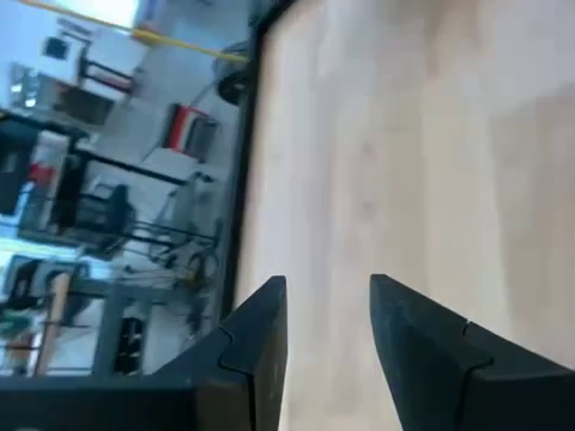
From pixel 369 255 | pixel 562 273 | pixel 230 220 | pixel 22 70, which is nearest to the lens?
pixel 562 273

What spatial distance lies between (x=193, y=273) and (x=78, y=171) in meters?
1.053

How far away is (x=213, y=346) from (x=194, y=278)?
9.214ft

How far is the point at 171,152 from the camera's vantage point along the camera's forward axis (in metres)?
3.750

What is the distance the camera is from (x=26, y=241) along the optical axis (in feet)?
8.770

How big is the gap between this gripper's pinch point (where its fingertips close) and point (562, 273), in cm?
14.2

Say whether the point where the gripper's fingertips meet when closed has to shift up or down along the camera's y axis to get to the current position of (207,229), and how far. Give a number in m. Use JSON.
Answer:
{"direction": "down", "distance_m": 0.080}

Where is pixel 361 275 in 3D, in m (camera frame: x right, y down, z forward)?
(0.055, 0.045, 0.291)

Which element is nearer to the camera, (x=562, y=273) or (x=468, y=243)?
(x=562, y=273)

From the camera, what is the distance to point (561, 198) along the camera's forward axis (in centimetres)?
19.1

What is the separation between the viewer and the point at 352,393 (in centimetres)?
26.9

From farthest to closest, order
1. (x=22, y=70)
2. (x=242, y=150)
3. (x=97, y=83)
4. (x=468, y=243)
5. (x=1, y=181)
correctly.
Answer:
1. (x=97, y=83)
2. (x=22, y=70)
3. (x=1, y=181)
4. (x=242, y=150)
5. (x=468, y=243)

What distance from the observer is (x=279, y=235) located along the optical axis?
1.304 feet

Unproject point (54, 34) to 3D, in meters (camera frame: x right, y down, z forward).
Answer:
(-2.347, -1.828, 3.902)

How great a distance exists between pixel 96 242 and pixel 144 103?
2.125 meters

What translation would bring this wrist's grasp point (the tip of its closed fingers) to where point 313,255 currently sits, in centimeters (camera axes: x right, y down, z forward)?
(1.2, 1.5, 23.5)

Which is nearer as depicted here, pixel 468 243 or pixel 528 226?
pixel 528 226

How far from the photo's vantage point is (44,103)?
3886mm

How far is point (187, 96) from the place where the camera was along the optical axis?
4.112m

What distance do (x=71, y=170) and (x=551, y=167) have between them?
2.947 metres

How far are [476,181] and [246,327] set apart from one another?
0.670ft

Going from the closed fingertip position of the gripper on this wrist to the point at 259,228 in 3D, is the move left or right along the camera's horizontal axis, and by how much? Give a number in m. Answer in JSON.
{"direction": "left", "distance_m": 0.042}

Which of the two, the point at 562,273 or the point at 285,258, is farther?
the point at 285,258

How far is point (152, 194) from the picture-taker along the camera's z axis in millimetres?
3537

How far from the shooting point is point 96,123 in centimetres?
412.1

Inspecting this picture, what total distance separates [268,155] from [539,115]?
0.977 ft

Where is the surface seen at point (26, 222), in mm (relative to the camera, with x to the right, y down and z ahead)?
(-1731, 44, 2565)
